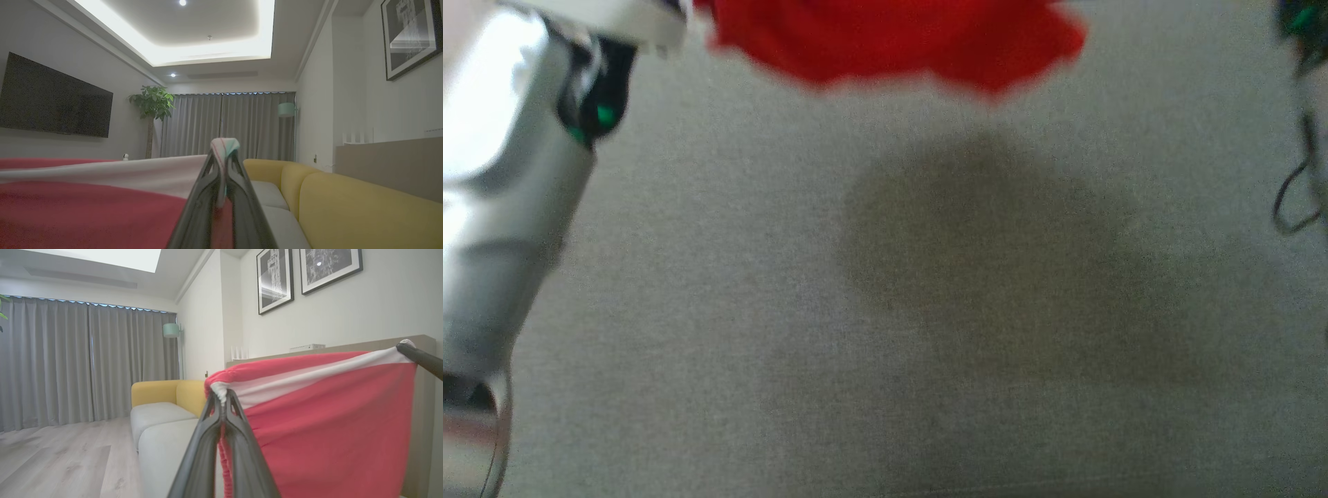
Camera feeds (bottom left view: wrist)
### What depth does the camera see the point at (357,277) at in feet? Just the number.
3.3

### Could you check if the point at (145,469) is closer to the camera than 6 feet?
Yes.

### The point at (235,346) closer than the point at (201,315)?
Yes.

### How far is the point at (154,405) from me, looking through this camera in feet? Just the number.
7.3

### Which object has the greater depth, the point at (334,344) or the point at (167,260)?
point at (167,260)

